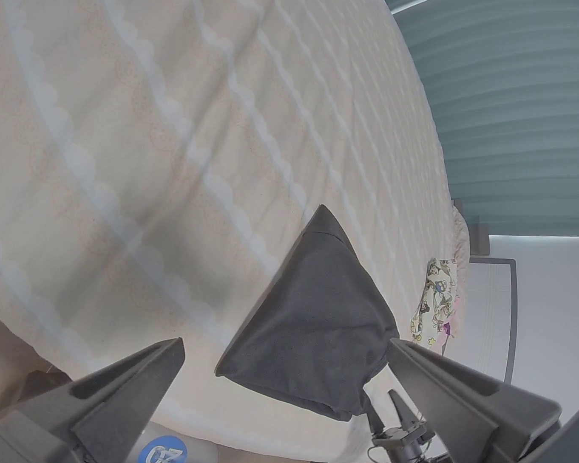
**What's the camera's distance to the surface at (x=256, y=396), in mm? No need to be exact. Format: JSON**
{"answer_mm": 184}

**What's the camera's distance to the surface at (x=234, y=303), in mm? No need to be exact. Format: JSON**
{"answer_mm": 174}

**What's the camera's distance to the surface at (x=373, y=128), in mm? No need to be exact. Format: JSON**
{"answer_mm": 383}

**What's the camera's distance to the surface at (x=208, y=66), in mm? No need to be exact. Format: JSON**
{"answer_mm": 155}

